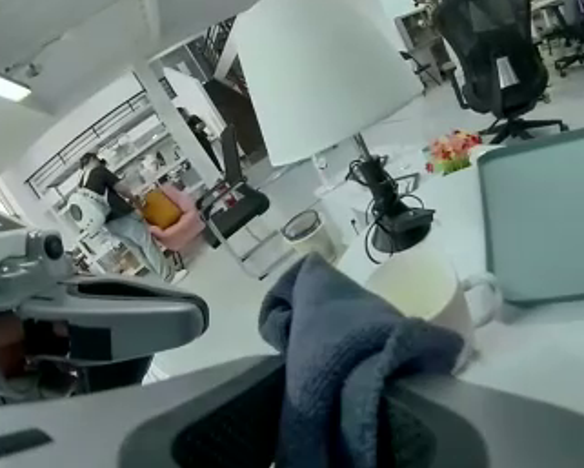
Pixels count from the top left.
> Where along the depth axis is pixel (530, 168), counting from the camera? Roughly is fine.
Around 0.35 m
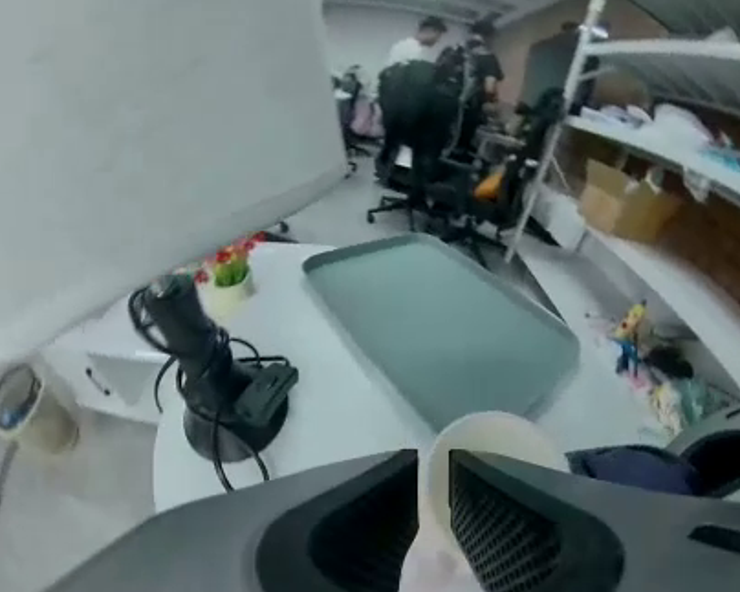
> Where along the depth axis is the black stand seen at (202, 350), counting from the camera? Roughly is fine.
Around 0.17 m
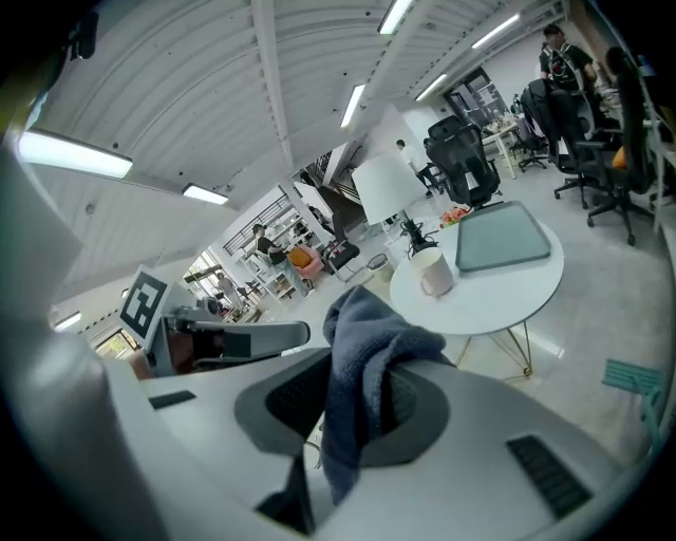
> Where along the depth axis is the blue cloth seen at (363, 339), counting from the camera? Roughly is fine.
Around 0.08 m
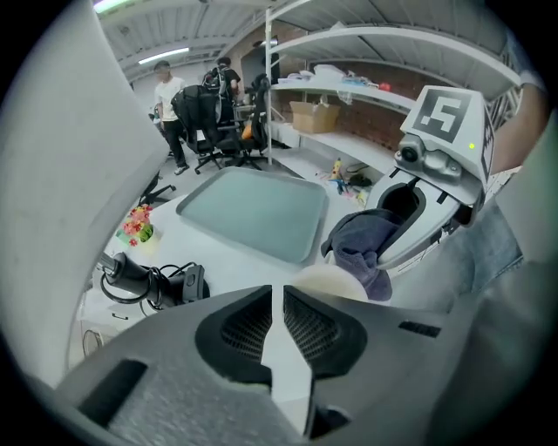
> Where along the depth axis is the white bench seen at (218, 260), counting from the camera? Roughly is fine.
Around 0.22 m
